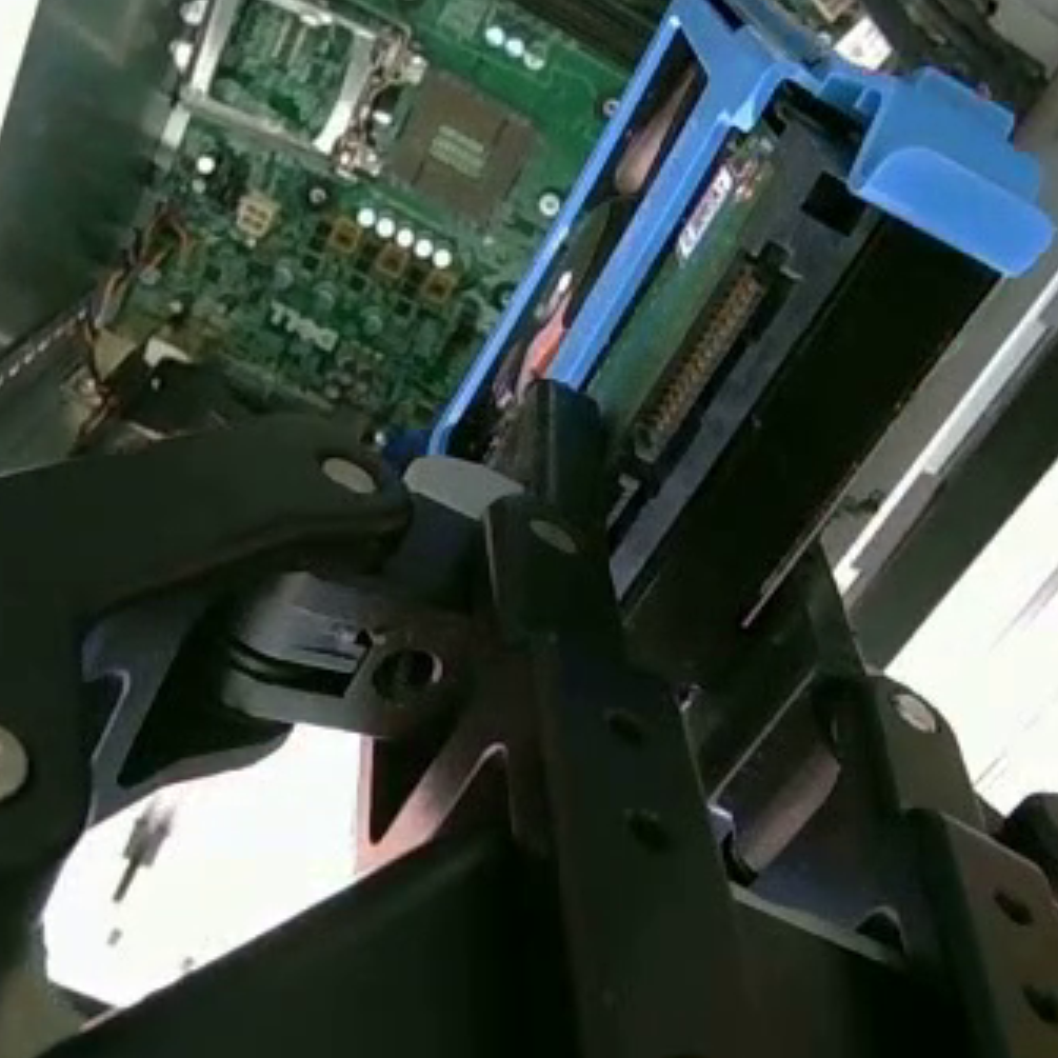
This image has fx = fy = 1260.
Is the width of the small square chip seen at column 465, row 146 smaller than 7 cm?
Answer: Yes
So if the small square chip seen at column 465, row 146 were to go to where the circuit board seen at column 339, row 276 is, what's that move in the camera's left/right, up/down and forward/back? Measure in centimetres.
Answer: Left by 4.7 cm, then down by 3.7 cm, then forward by 2.5 cm
